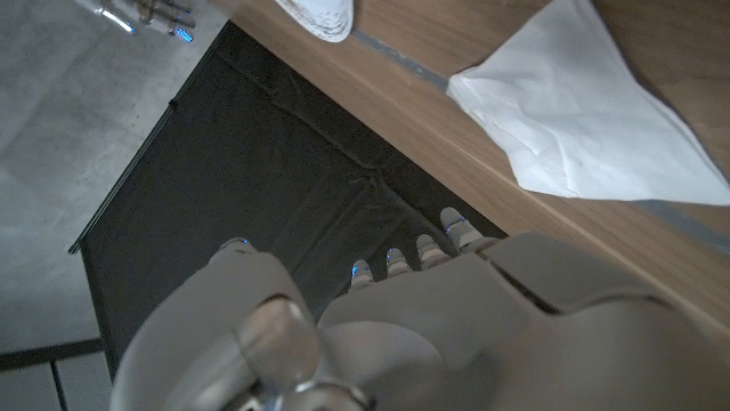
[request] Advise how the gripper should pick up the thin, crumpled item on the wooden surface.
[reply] Pinch a raised fold or edge gently between the fingertips and lift slowly so it doesn't tear.
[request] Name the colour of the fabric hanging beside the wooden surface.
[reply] Black
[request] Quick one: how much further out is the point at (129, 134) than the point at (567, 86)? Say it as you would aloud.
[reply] Seventy-five centimetres
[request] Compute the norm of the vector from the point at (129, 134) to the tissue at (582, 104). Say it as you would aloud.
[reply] One hundred twenty-four centimetres
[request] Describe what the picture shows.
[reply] A grey robotic hand is held beside a wooden surface with a crumpled white cloth or tissue on it, with black fabric and a grey floor below.
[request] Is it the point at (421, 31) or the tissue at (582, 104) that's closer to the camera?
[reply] The tissue at (582, 104)
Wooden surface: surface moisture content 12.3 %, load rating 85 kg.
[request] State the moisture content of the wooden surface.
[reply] 12.3 %
